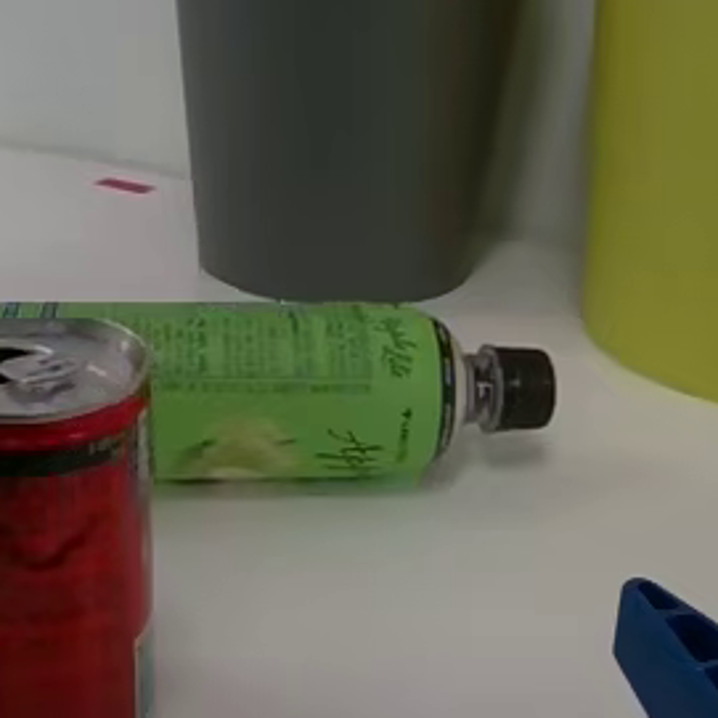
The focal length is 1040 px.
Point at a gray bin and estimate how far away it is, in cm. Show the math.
Location: (345, 49)
Opposite edges: (184, 64), (507, 64)
Span in pixels = 507 − 184 = 323 px
Actual span ≈ 16.4 cm
Distance = focal length × actual span / span in pixels = 1040 × 16.4 / 323 = 52.8 cm
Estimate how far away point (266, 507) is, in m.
0.372
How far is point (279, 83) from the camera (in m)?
0.499
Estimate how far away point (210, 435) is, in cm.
35.6
